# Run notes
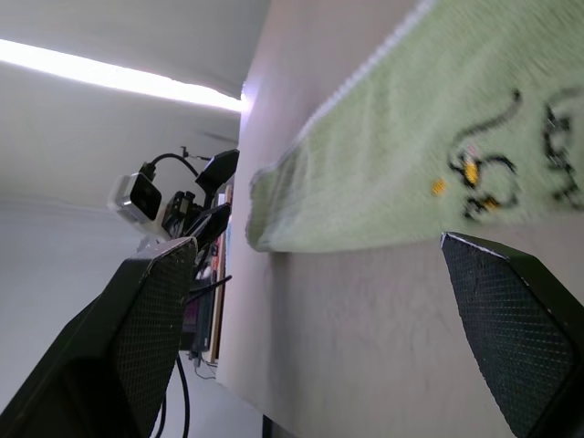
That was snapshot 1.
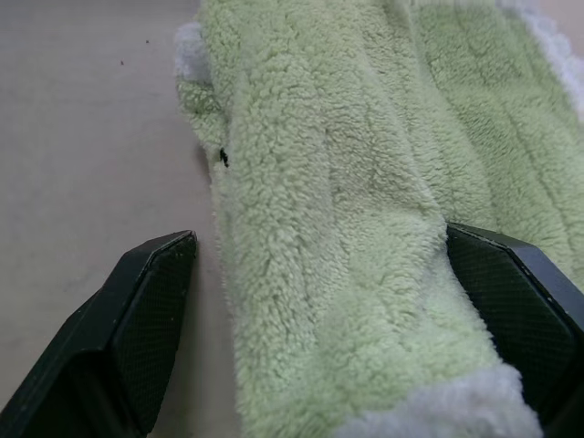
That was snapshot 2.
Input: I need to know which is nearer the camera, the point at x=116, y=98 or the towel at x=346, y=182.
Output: the towel at x=346, y=182
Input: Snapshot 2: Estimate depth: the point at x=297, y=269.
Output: roughly 2.7 inches
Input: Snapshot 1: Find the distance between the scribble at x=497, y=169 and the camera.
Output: roughly 4.9 inches
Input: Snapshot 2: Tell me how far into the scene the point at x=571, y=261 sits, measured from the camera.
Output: roughly 3.4 inches
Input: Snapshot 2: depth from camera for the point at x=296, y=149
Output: roughly 2.8 inches
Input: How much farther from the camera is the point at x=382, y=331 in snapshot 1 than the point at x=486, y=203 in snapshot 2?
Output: 3.3 inches
